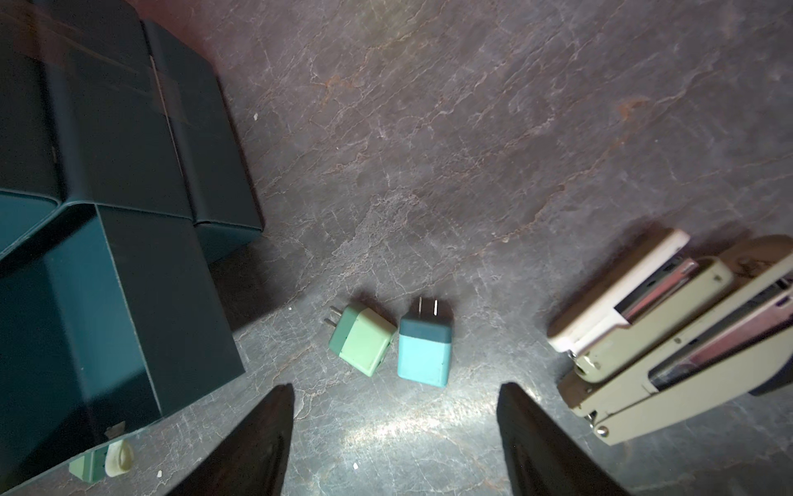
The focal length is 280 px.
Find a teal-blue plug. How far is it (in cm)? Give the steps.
Position in the image: (425, 329)
Edges: (399, 340), (450, 343)
Apparent size = √((450 - 399)² + (343 - 340)²) = 51 px
True size ≈ 4.0 cm
Depth = focal length · true size / apparent size = 280 · 4.0 / 51 = 22.0 cm
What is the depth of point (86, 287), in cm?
25.4
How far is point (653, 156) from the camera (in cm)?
20.0
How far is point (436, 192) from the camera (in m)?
0.24
